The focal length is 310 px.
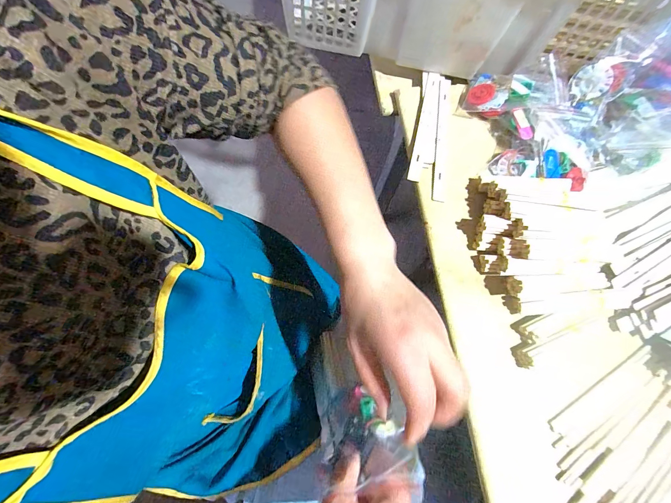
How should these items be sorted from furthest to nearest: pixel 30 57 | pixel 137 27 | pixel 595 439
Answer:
pixel 595 439 → pixel 137 27 → pixel 30 57

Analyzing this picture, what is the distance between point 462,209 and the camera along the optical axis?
15.32 inches

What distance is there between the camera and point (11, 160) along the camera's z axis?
15.0cm

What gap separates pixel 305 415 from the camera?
401mm

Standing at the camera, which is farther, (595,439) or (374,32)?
(374,32)

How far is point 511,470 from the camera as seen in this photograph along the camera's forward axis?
11.79 inches

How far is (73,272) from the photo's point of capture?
17.7cm

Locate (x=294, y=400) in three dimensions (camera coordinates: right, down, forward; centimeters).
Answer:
(-5.4, 19.6, 40.8)

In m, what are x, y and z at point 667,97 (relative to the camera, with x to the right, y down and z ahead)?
(0.417, -0.194, 0.389)

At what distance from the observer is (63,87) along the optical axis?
0.515ft

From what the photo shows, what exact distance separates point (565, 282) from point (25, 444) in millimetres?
457

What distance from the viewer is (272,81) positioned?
263 millimetres

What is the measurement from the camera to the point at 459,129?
43.0 cm

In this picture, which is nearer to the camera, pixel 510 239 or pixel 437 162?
pixel 510 239

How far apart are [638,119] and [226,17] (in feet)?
1.624

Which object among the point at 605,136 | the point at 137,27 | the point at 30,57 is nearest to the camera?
the point at 30,57

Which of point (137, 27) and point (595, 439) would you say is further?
point (595, 439)

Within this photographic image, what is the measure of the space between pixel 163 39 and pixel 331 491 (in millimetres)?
362

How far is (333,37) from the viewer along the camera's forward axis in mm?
424

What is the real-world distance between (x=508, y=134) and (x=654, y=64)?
0.205 metres

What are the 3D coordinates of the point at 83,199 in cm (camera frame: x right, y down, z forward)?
(-14.9, -3.1, 18.2)

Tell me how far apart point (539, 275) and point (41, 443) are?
0.431 meters

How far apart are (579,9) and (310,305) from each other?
1.569 ft
